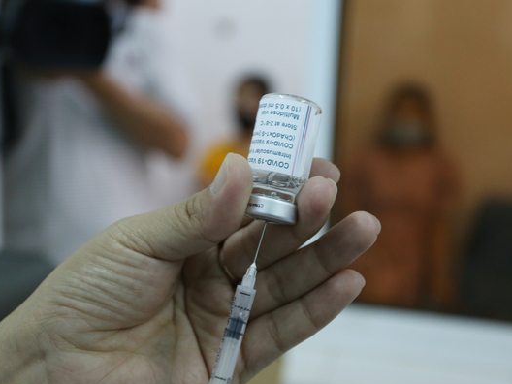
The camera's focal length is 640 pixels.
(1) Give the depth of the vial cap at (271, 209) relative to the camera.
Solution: 9.0 inches
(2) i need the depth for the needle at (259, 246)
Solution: 9.9 inches
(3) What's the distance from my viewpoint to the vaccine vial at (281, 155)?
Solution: 9.0 inches
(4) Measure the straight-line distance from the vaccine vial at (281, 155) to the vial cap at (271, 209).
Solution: 0.8 inches
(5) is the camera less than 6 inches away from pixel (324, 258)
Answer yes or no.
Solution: No
